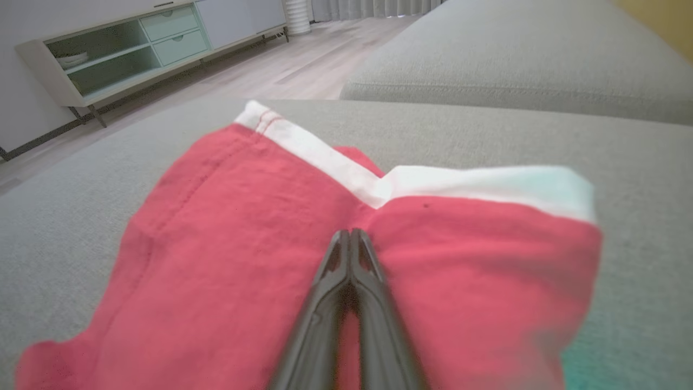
Query: Which one's further back, the surface at <253, 344> or the surface at <630, 307>? Answer in JSON.
Result: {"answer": "surface at <630, 307>"}
Query: distance the surface at <630, 307> and the surface at <253, 344>
Use mm. Answer in JSON.
Result: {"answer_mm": 126}
Query: If I'm looking through this camera, how far away is the surface at <71, 246>, in mm? Answer in JSON.
Result: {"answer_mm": 172}
Query: Could you work out the distance between the surface at <143, 163> and the surface at <609, 259>, in mm? Answer in JSON.
Result: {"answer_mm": 337}
Query: I need to know if the surface at <143, 163> is closer than 110 millimetres to the camera. Answer in JSON.
Result: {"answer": false}
Query: Order the surface at <78, 254> and the surface at <313, 202> by distance to the camera: which is closest? Answer in JSON.
Result: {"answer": "surface at <313, 202>"}
Query: Find out if the surface at <609, 259> is farther than 200 millimetres from the camera
Answer in JSON.
Result: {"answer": false}
